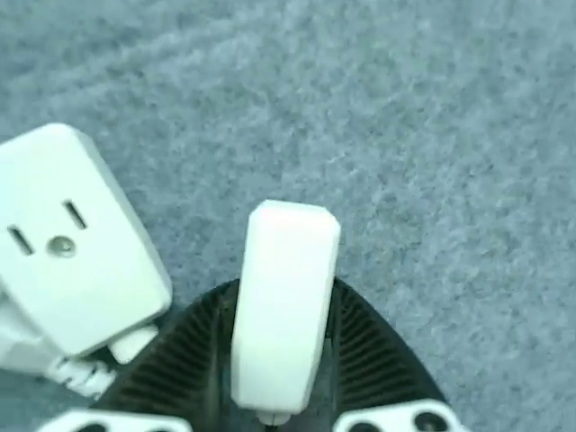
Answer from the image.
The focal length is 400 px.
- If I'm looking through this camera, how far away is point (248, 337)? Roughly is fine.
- 11 cm
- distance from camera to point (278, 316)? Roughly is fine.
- 11 cm
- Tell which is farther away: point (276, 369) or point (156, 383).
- point (276, 369)
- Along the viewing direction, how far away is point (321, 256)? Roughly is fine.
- 11 cm
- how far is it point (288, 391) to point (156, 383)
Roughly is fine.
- 4 cm
